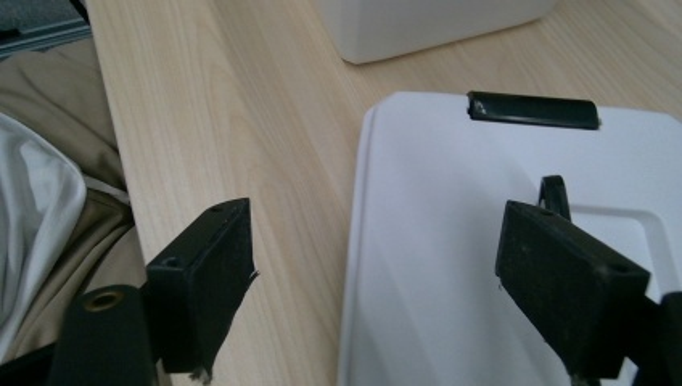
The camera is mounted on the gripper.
Compare the depth of pixel (131, 221) and pixel (565, 111); which is closer to the camera? Answer: Pixel (565, 111).
Quick one: depth of pixel (26, 155)? Answer: ~27.0 centimeters.
Which one's nearer, pixel (63, 103) or pixel (536, 39)? Answer: Pixel (536, 39).
How far into the scene is pixel (549, 219), counting from the camera? Answer: ~8.4 centimeters.
